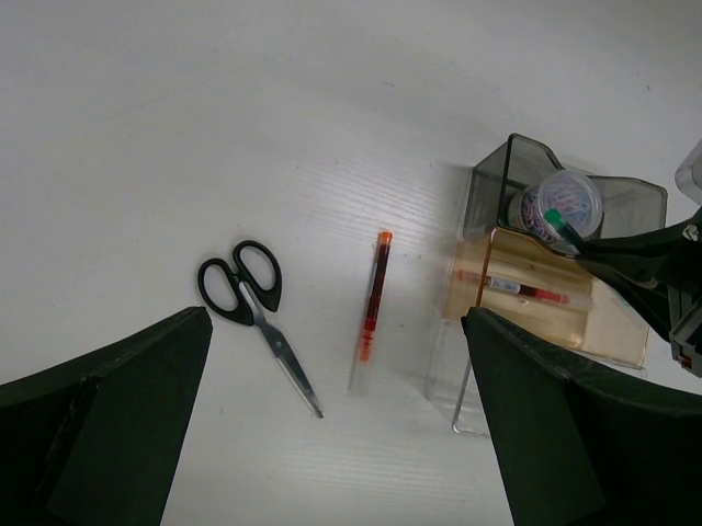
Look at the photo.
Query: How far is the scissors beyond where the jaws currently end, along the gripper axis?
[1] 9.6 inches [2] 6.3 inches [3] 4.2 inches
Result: 3
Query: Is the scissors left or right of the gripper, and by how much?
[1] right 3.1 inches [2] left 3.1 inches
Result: 2
